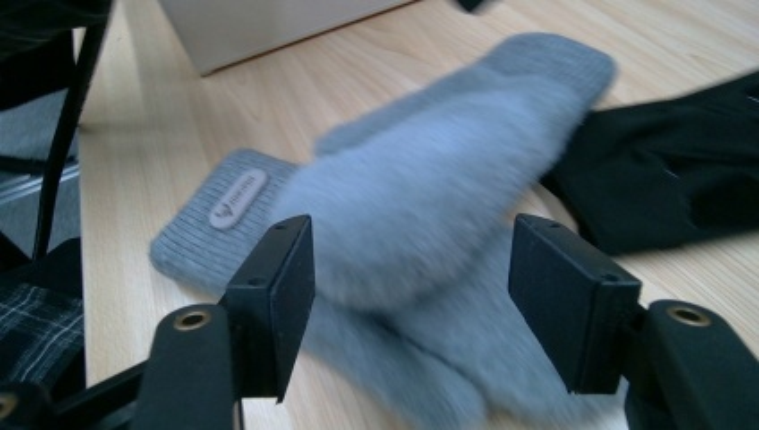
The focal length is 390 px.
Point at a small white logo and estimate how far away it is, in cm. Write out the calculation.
Location: (228, 210)
Endpoints: (216, 226), (262, 171)
Size in pixels = sqrt((262 - 216)^2 + (226 - 171)^2) = 72 px
Actual size ≈ 3.7 cm
Depth = focal length * actual size / size in pixels = 390 * 3.7 / 72 = 20.0 cm
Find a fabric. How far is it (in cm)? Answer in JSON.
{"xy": [654, 174], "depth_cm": 20.0}
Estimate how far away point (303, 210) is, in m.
0.17
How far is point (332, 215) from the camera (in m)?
0.16
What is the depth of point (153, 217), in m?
0.23
